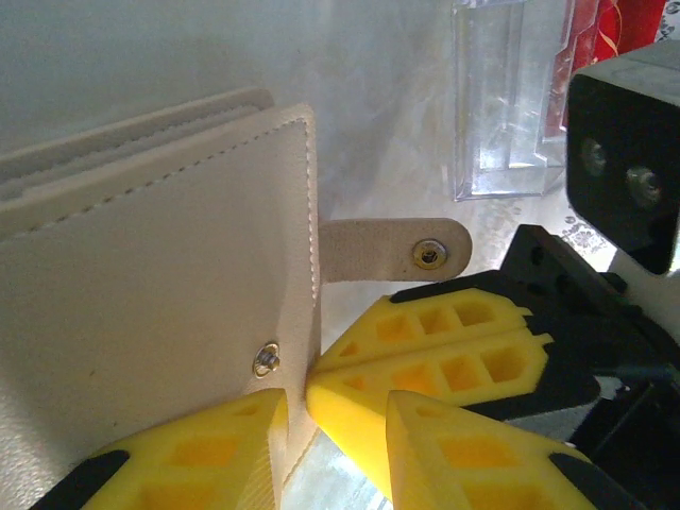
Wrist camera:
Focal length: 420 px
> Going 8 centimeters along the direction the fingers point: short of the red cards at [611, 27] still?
yes
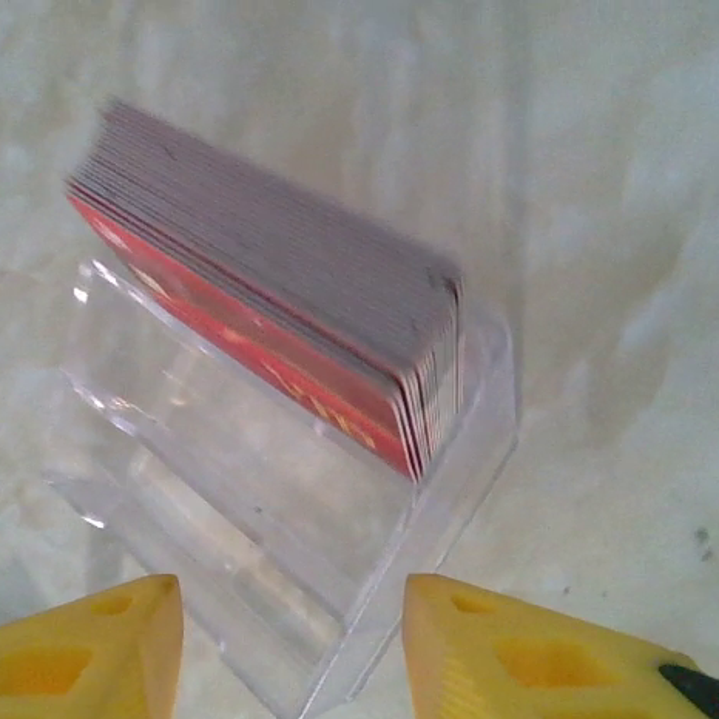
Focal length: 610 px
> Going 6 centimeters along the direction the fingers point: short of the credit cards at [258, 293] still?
no
